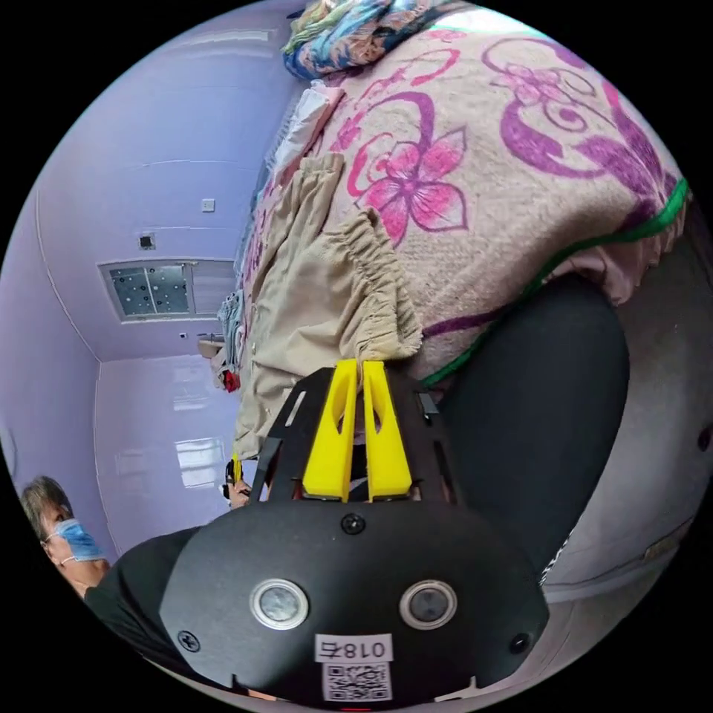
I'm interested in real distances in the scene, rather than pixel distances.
A straight line from the point at (221, 349) to the point at (490, 444) would be 290 centimeters long.
The point at (217, 403) and the point at (451, 208) are 309 centimeters apart.
Judging by eye, the point at (474, 243) is 11 centimeters from the camera.
As the crow flies, the point at (218, 212) to the point at (474, 243) is 185 centimeters.
When the point at (218, 212) and the point at (451, 208) are compared by distance to the camera, the closer is the point at (451, 208).
Measured from the camera, the point at (223, 226) is 124 centimeters away.
